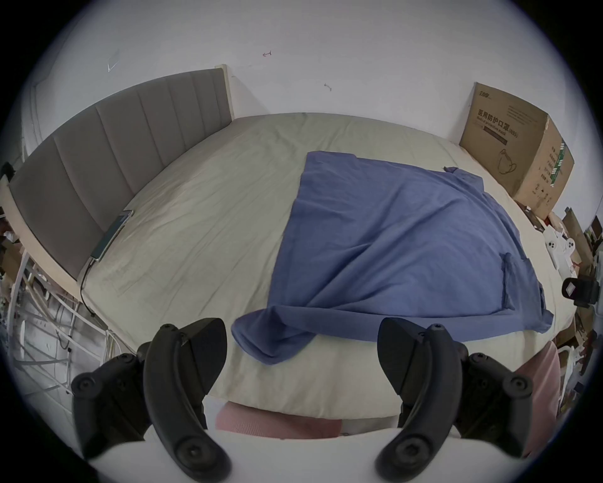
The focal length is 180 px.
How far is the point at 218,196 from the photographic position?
335 mm

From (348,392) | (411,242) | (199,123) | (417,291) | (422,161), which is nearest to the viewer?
(348,392)

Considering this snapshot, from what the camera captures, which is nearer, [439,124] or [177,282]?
[177,282]

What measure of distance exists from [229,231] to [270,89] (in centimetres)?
99.1

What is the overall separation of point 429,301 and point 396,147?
21.81 inches

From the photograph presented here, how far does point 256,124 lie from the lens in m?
0.708

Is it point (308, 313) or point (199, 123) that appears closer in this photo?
point (308, 313)

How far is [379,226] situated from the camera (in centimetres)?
26.9

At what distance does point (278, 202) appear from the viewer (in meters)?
0.311

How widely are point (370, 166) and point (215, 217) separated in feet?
1.225

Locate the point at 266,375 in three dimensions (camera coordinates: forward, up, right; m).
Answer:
(0.142, -0.132, -0.035)

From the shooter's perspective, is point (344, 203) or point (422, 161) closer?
point (344, 203)

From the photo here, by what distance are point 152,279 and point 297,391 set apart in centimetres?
25.6

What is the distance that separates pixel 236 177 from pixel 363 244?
315 millimetres

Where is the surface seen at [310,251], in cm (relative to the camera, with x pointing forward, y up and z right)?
(23.9, -1.2, 1.1)

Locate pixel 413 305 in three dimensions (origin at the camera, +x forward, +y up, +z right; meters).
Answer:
(0.184, -0.078, 0.137)

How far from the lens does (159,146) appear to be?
437 millimetres

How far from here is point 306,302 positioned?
0.629ft

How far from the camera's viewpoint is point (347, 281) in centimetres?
20.3

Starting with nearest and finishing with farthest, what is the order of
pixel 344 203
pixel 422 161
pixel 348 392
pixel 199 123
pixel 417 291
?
pixel 348 392 < pixel 417 291 < pixel 344 203 < pixel 422 161 < pixel 199 123

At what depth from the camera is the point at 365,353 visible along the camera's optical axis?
15.6 cm

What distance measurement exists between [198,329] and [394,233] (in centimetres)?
27.5

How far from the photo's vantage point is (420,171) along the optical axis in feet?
1.323
